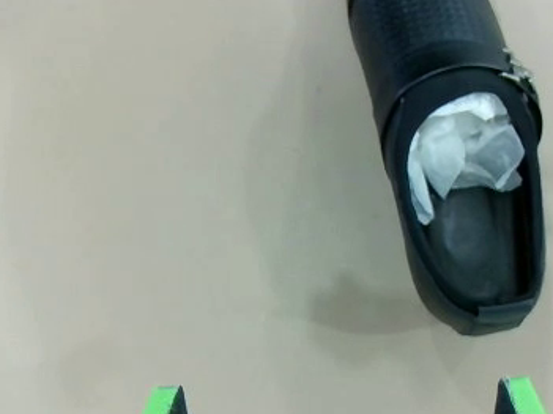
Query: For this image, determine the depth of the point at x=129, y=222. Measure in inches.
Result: Around 15 inches.
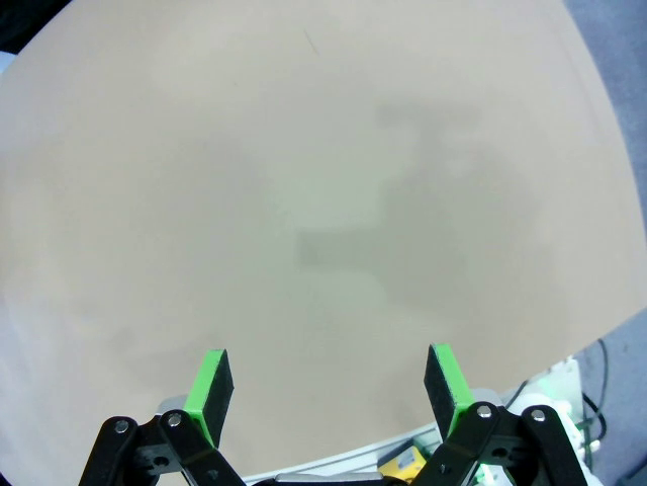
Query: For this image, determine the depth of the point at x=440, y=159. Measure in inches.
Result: Around 11 inches.
